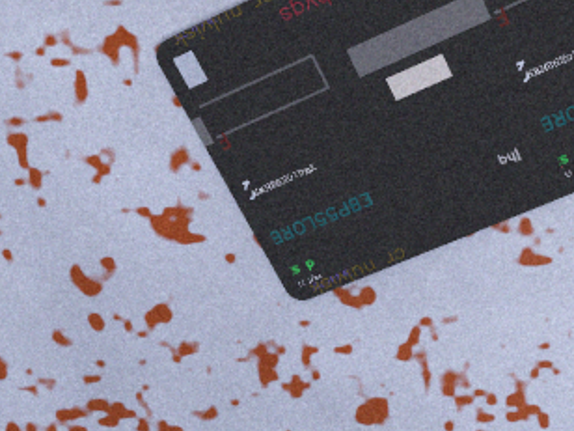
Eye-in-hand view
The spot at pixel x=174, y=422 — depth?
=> ~21.3 centimeters.
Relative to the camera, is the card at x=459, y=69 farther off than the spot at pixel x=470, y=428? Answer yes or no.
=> No.
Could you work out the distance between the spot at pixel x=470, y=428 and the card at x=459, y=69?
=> ~7.2 centimeters.
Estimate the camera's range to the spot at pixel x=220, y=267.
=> ~19.7 centimeters.
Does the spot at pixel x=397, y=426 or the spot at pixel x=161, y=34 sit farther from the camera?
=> The spot at pixel x=397, y=426.
